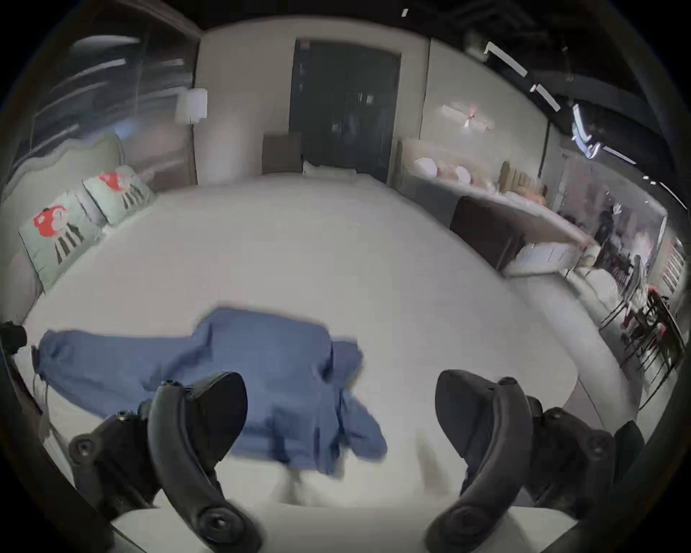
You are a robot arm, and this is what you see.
Comparing the spot at pixel <451, 170> and the spot at pixel <210, 208>, the more distant object is the spot at pixel <451, 170>.
The spot at pixel <293, 124> lies at roughly two hundred fourteen centimetres from the camera.
The spot at pixel <477, 351> has a depth from the camera of twenty-four centimetres.
Between the spot at pixel <437, 136> and the spot at pixel <301, 315>, the object deeper in the scene is the spot at pixel <437, 136>.
The estimated depth of the spot at pixel <222, 173> from the camera is two hundred twenty-three centimetres.
The estimated distance from the spot at pixel <451, 170> to the spot at pixel <293, 124> is two hundred twenty-one centimetres.
